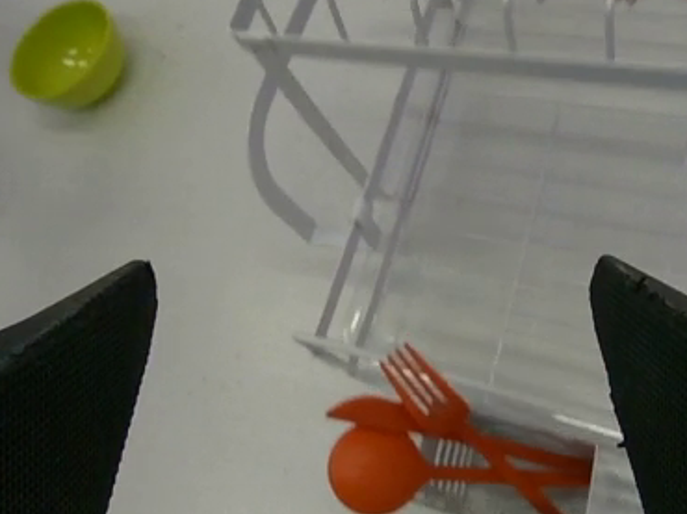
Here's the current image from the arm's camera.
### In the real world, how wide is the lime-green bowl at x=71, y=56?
about 10 cm

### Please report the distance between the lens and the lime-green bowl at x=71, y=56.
about 71 cm

